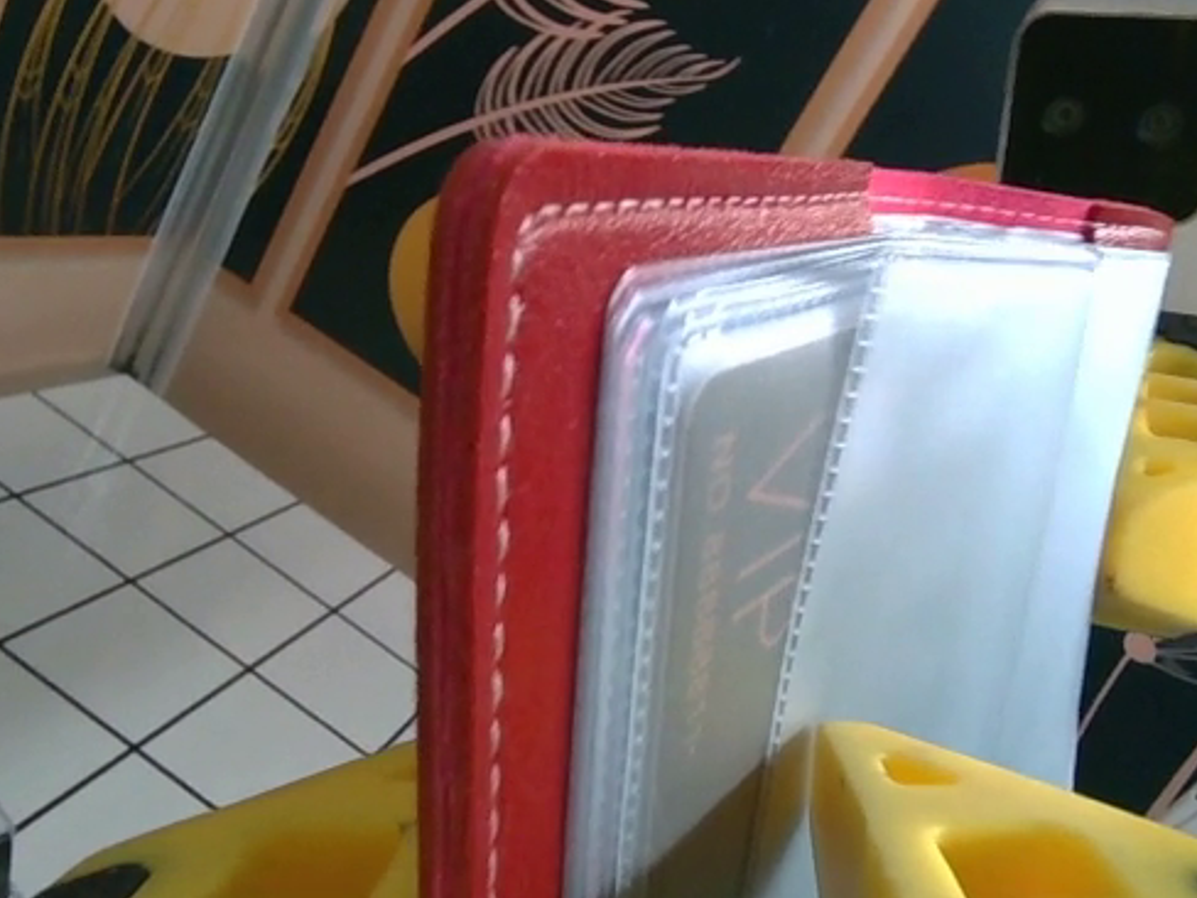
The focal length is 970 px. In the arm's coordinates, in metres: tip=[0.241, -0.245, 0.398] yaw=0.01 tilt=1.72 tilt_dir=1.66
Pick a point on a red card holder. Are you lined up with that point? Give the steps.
Red card holder: pixel (545, 222)
Where the gripper would land if lowered straight down: (672, 766)
Offset right in the image ≈ -0.033 m
Offset up in the image ≈ -0.029 m (measured in the arm's xy plane; from this camera angle, the point appears above the landing spot)
Image right, in the arm's axes = (cos(yaw), sin(yaw)) = (cos(0.01), sin(0.01)) = (1.000, 0.010)
Image up, in the arm's axes = (-sin(yaw), cos(yaw)) = (-0.010, 1.000)
Move = offset right × image right + offset up × image up = -0.033 × (1.000, 0.010) + (-0.029) × (-0.010, 1.000) = (-0.033, -0.029) m
Target = tip + move = (0.241, -0.245) + (-0.033, -0.029) = (0.208, -0.274) m
Distance to move = √((-0.033)² + (-0.029)²) = 0.044 m
Lined up (within 0.02 m)? 0.044 ≥ 0.02, so no
